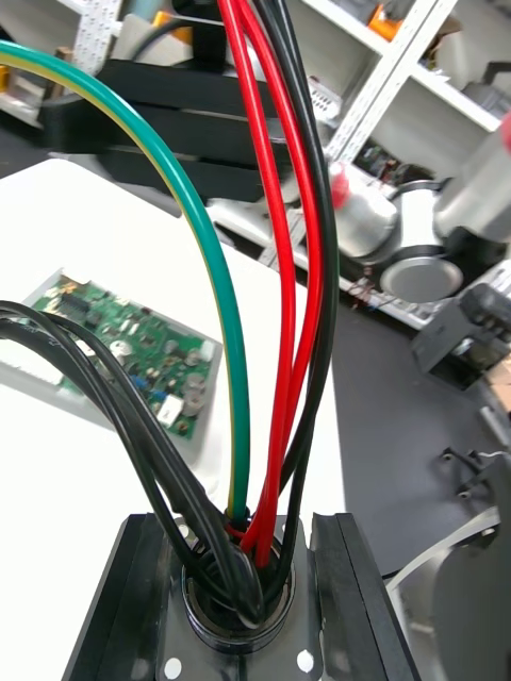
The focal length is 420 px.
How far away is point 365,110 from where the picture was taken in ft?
7.149

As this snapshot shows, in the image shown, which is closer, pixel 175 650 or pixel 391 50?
pixel 175 650

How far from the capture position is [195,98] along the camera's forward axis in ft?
0.756

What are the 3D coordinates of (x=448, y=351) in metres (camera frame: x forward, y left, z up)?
(2.580, -1.220, -0.079)

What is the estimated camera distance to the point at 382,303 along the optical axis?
287.6 centimetres

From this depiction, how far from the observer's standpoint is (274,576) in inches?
3.60

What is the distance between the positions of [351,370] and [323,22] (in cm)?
193.0

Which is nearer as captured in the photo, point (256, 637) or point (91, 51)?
point (256, 637)

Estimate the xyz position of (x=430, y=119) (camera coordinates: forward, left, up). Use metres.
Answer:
(2.518, -1.087, 1.338)

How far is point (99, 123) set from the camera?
23.4cm

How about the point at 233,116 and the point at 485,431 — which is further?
the point at 485,431

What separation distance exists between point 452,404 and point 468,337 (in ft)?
1.496

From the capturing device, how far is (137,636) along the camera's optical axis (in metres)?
0.073

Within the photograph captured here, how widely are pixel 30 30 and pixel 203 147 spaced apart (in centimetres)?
295.3

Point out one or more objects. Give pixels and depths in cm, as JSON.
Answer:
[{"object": "socket", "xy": [229, 613], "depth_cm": 8.6}]

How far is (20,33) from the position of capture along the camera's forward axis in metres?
2.365

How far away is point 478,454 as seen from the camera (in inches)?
94.19

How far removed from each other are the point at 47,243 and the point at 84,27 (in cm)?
202.8
